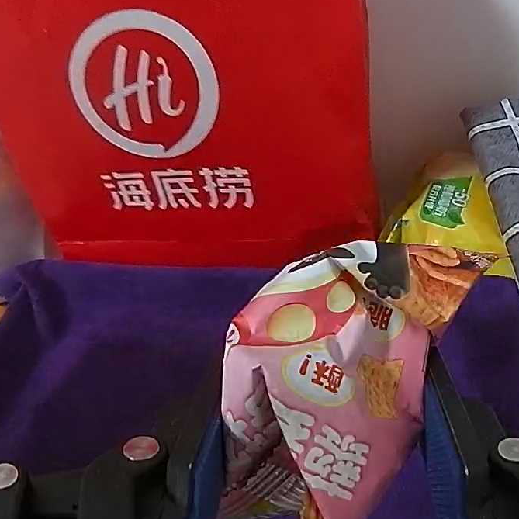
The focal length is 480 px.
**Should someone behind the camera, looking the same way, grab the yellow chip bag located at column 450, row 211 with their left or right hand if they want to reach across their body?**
Left.

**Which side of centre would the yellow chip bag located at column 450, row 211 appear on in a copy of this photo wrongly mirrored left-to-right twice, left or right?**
Right.

